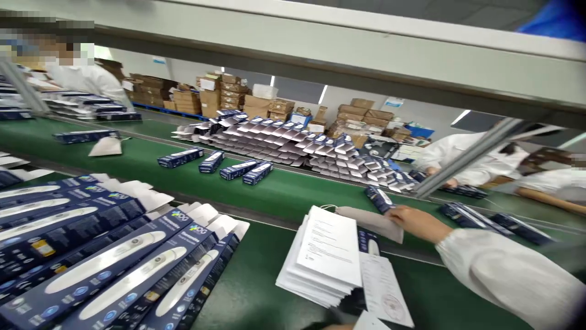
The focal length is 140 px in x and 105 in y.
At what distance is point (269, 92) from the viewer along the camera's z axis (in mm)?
3035

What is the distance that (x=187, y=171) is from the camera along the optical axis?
0.570m

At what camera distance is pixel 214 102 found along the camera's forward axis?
3224 millimetres

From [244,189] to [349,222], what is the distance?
1.203ft

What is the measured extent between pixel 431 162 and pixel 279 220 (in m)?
1.097

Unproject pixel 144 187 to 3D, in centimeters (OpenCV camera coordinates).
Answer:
(-35.5, 6.8, 35.1)

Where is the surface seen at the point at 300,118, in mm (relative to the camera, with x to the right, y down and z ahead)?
(213, -1290, 2977)

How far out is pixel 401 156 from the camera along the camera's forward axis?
426.5 centimetres

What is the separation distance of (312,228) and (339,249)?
0.197ft

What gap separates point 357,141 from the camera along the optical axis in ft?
12.457

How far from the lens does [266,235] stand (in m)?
0.394

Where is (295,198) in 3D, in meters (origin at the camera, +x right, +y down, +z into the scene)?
(0.021, 0.149, 0.504)

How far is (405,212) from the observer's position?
0.313 m

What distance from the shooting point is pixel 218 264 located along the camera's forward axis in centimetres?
26.2

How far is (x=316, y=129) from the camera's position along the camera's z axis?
346.1 cm
